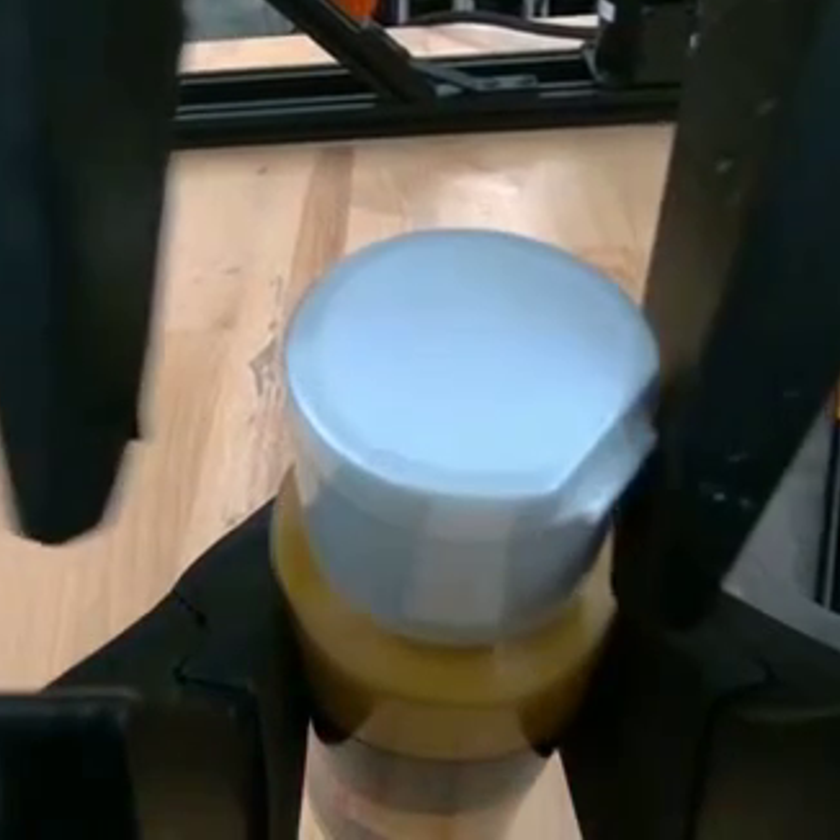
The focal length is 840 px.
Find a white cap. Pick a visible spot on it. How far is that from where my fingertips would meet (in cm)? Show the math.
Where the fingertips would meet: at (416, 527), depth ~ 10.9 cm
White cap: at (470, 349), depth ~ 6.3 cm
Ahead = object depth - fingertip depth = 6.3 - 10.9 = -4.6 cm
Right of the fingertips ~ 0.0 cm
Down from the fingertips ~ -2.1 cm
Straight-line distance = sqrt(ahead**2 + right**2 + down**2) = sqrt((-4.6)**2 + 0.0**2 + (-2.1)**2) = 5.1 cm
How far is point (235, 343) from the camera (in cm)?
37.4
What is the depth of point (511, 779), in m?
0.083
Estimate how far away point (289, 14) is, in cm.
46.9
